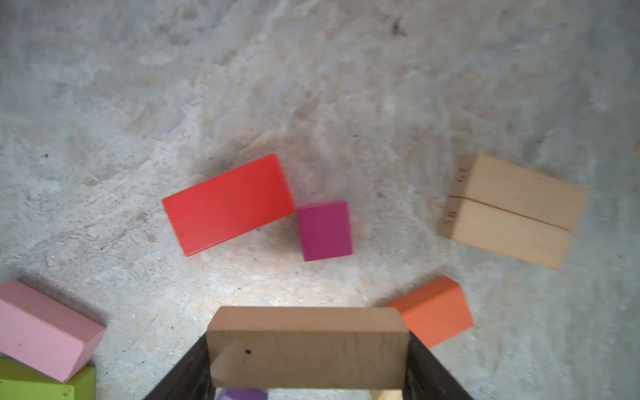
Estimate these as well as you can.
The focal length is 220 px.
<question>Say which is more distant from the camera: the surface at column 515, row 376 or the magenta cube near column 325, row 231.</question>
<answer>The surface at column 515, row 376.</answer>
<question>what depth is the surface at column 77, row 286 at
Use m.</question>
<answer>~0.142 meters.</answer>
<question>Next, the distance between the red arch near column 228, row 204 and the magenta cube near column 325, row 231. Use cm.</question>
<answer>~5.4 centimeters.</answer>
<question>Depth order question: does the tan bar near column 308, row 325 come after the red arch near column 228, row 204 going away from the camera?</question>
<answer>No.</answer>
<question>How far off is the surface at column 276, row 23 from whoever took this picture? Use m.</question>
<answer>~0.129 meters.</answer>
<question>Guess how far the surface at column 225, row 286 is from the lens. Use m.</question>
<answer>~0.146 meters.</answer>
